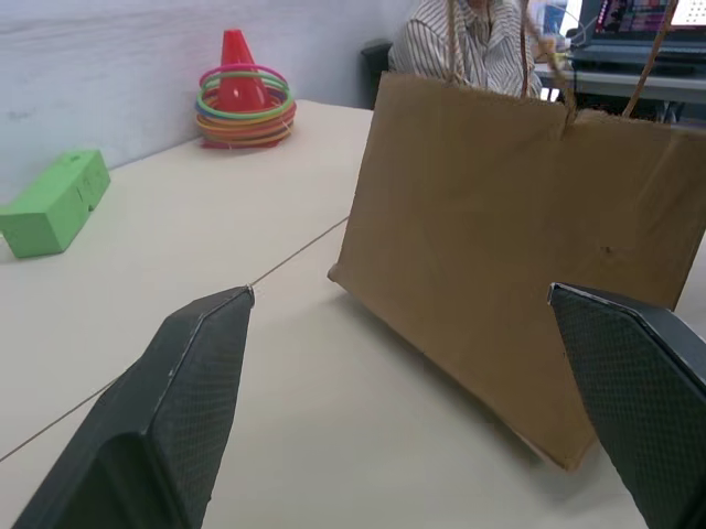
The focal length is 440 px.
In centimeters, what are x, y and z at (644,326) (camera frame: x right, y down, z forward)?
(4.9, 1.0, 7.2)

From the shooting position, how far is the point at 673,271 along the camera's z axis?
165 millimetres

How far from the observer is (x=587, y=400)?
0.284 feet

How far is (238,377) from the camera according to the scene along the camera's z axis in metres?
0.09

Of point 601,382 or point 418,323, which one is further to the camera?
point 418,323

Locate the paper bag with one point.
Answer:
[519, 254]

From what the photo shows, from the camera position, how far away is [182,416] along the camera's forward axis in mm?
64

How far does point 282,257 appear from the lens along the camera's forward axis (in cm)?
42.4

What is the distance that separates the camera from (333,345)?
1.030 ft

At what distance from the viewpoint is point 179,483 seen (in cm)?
6.2

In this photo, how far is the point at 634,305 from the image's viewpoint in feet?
0.25

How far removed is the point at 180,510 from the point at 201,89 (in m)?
0.74

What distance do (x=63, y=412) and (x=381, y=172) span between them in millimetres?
255

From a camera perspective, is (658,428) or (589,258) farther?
(589,258)

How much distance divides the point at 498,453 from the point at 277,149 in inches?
22.39

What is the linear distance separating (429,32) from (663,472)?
3.621 feet

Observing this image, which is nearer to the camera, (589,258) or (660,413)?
(660,413)

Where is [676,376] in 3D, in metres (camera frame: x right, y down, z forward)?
(0.048, 0.016, 0.063)
